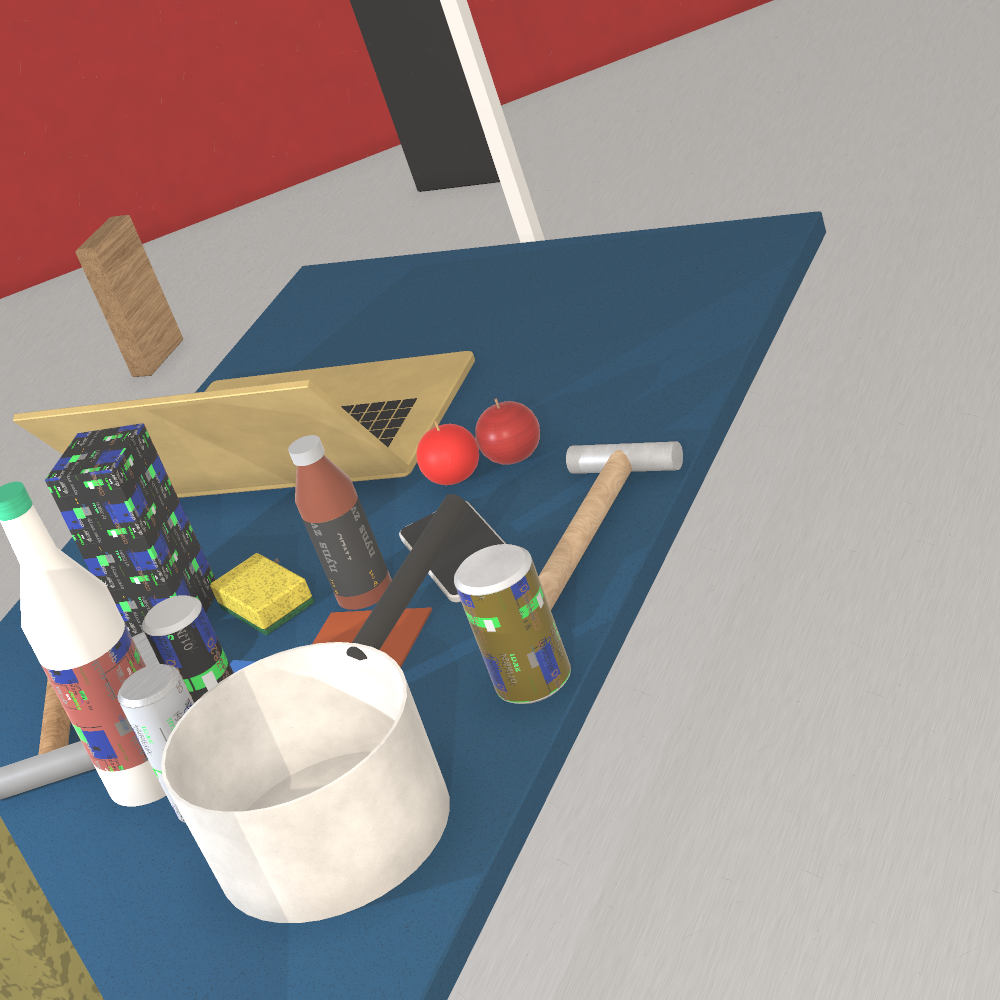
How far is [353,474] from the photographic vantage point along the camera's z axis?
83.22 inches

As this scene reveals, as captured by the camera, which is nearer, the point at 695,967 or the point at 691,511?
the point at 695,967

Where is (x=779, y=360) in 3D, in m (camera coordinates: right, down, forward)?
(0.516, -0.258, 3.855)

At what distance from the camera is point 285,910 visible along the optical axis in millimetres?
1577

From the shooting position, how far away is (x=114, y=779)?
1759 millimetres

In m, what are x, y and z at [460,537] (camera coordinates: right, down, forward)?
(-0.037, 0.035, 1.959)

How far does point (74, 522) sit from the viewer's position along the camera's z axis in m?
1.918

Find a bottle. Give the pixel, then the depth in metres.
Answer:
(338, 527), 1.878 metres

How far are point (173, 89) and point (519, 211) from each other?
1.666m

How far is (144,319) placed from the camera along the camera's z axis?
15.175ft

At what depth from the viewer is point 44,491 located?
4.327m

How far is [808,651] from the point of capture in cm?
310.8

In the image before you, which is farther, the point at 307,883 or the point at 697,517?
the point at 697,517

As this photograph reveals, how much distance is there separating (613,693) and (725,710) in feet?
0.643

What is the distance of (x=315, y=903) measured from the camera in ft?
5.143

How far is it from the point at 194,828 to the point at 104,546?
430mm

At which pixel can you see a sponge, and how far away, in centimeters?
[262,593], 194.2 centimeters

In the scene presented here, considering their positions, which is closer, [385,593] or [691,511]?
[385,593]

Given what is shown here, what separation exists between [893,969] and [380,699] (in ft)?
3.636
